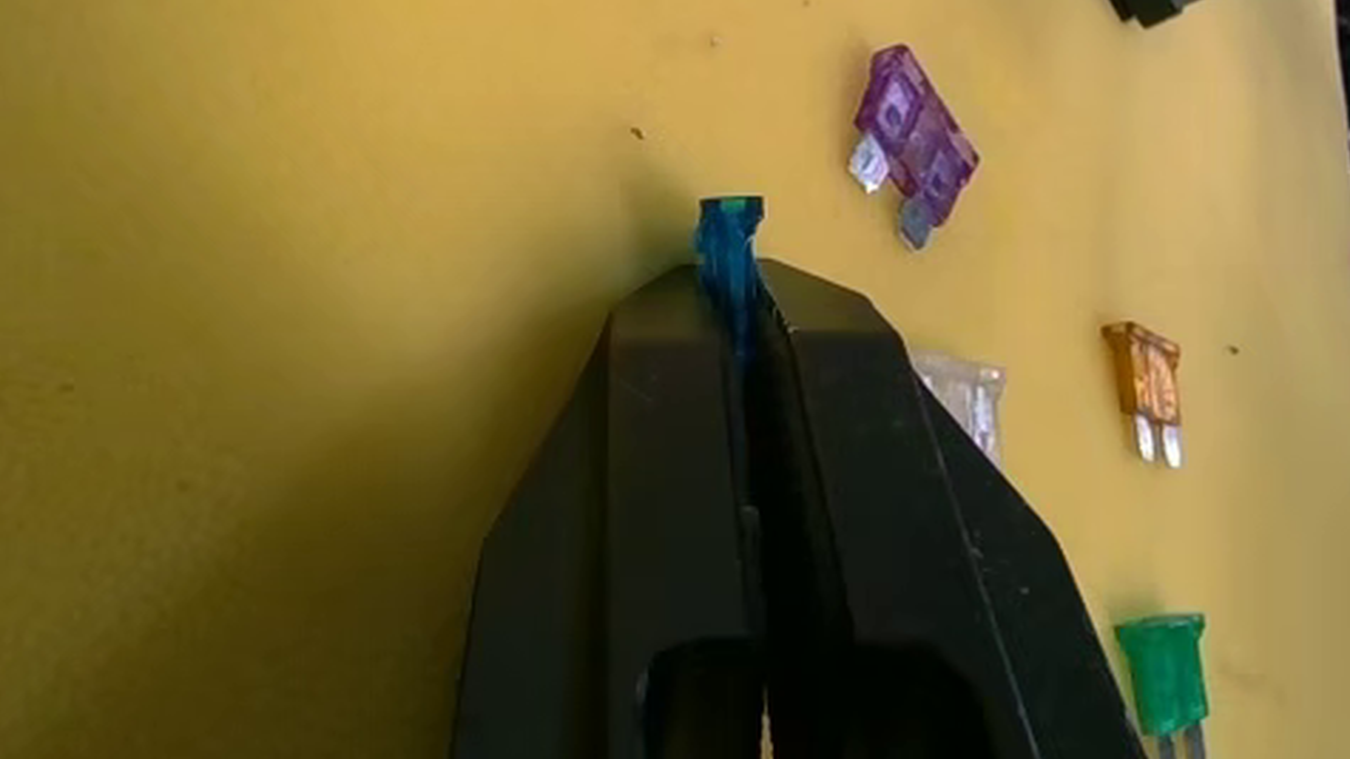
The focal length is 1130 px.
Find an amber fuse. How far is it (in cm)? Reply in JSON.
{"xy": [1146, 385], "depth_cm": 16.7}
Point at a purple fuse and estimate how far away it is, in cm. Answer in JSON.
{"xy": [910, 135], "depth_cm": 13.4}
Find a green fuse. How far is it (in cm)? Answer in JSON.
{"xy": [1161, 677], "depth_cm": 14.1}
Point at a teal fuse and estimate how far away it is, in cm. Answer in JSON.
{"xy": [726, 240], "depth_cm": 9.3}
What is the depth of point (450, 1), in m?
0.09
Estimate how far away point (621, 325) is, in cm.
8.4
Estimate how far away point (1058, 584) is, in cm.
6.4
